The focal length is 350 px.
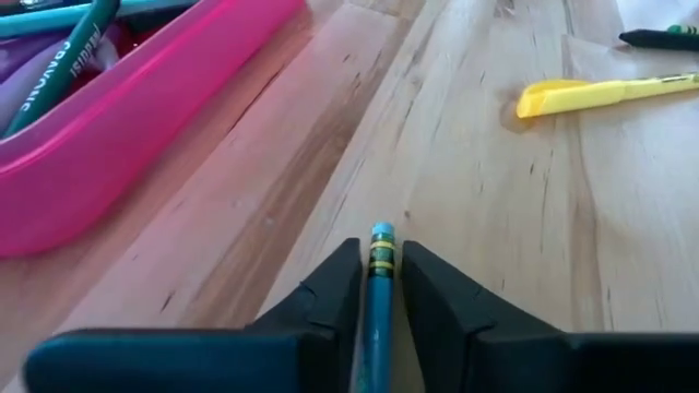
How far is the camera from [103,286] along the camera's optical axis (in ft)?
0.257

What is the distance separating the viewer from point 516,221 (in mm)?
93

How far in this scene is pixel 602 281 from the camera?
0.086 metres

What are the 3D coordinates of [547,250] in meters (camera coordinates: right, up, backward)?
(0.049, -0.013, -0.089)

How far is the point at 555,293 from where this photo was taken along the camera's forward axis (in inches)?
3.26

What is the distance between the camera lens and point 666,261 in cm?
9.0

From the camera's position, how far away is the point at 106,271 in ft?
0.263

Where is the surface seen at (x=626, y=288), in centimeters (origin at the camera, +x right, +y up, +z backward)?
(6.7, -2.2, -8.5)

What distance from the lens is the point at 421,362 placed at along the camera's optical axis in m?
0.073

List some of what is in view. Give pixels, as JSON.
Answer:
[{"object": "yellow highlighter", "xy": [601, 92]}, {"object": "banded ferrule", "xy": [381, 270]}]

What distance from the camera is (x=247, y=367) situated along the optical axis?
28 millimetres

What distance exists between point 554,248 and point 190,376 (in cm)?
8.9
